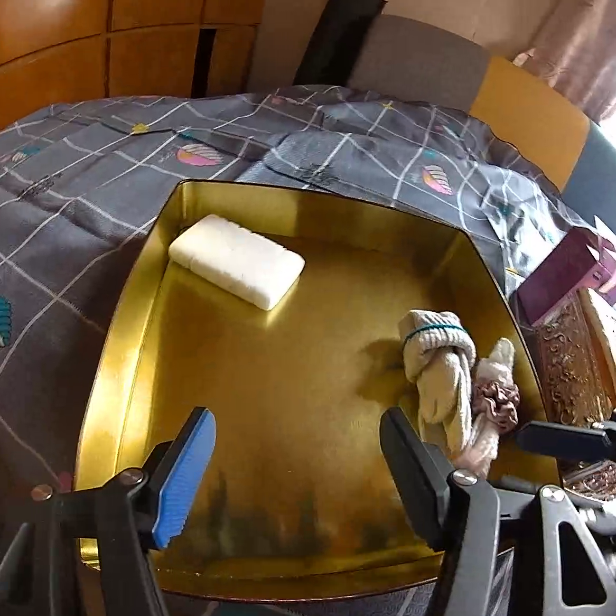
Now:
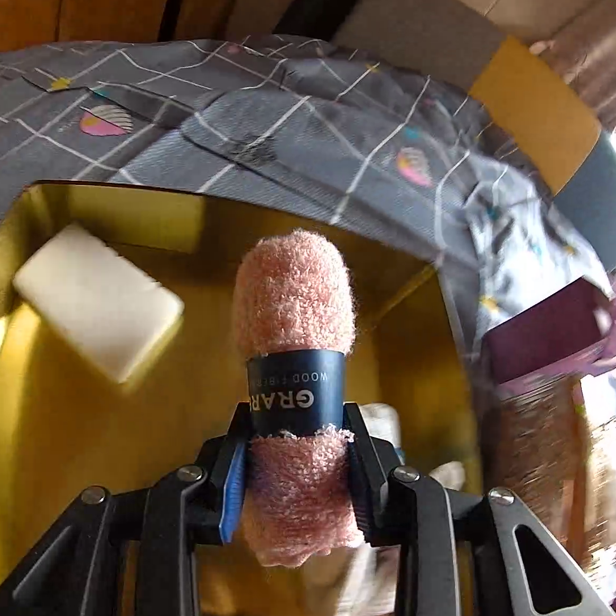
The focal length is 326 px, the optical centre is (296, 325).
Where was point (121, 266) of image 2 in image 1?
[256, 238]
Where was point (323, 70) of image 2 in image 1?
[351, 112]
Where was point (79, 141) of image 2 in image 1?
[182, 168]
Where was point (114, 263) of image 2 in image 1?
[250, 236]
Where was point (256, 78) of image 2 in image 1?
[299, 123]
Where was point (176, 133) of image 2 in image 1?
[261, 164]
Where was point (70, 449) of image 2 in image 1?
[229, 357]
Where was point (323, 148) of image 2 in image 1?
[367, 171]
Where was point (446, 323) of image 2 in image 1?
[479, 264]
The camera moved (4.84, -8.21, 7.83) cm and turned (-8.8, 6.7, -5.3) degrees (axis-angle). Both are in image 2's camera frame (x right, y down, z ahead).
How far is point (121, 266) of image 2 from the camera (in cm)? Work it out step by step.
In image 1: (256, 238)
Lens distortion: too large to triangulate
Estimated depth ≈ 16.7 cm
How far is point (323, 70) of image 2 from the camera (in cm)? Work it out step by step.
In image 1: (351, 112)
Lens distortion: too large to triangulate
Estimated depth ≈ 39.7 cm
